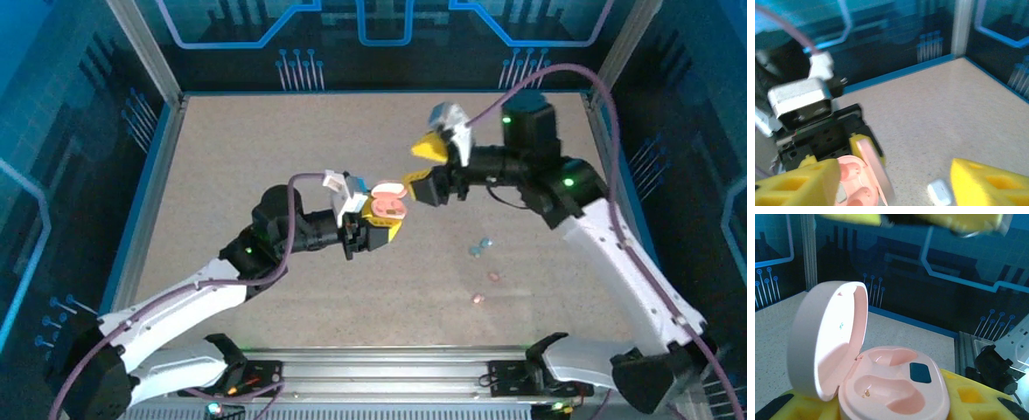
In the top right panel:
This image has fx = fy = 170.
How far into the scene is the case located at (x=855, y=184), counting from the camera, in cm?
approx. 15.2 cm
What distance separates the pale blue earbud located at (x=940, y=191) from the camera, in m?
approx. 0.397 m
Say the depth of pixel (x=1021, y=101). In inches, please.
approx. 22.9 in
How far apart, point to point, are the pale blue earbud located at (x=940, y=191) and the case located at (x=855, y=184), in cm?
approx. 31.6 cm
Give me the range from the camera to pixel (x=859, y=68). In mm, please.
approx. 780 mm
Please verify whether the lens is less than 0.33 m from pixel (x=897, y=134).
nope
